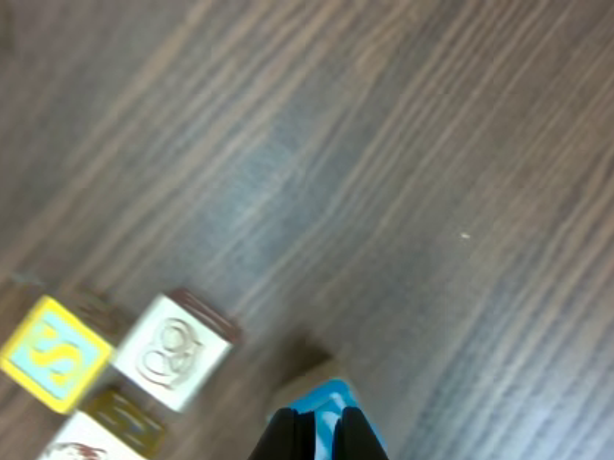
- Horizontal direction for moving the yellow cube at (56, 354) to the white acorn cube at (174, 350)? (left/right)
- Right.
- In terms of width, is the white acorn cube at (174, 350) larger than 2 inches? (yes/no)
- No.
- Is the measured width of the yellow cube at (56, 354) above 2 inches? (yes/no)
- No.
